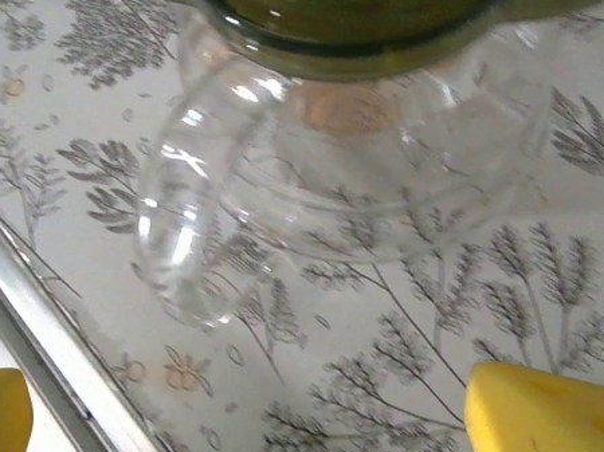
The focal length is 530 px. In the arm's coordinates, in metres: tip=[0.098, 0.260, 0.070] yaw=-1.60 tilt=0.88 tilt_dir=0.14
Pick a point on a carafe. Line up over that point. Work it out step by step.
Carafe: at (346, 179)
Where the gripper would land: (289, 403)
Gap right in the picture ~ 0.022 m
Gap up in the picture ~ 0.066 m
Picture right, in the arm's axes = (cos(yaw), sin(yaw)) = (cos(-1.60), sin(-1.60)) = (-0.029, -1.000)
Picture up, in the arm's axes = (-sin(yaw), cos(yaw)) = (1.000, -0.029)
Move = gap right * picture right + gap up * picture up = 0.022 * (-0.029, -1.000) + 0.066 * (1.000, -0.029) = (0.065, -0.024) m
Target = tip + move = (0.098, 0.260) + (0.065, -0.024) = (0.163, 0.236) m
Length of the move = sqrt(0.065**2 + (-0.024)**2) = 0.069 m
Lined up to begin with (within 0.02 m)? 0.069 >= 0.02, so no
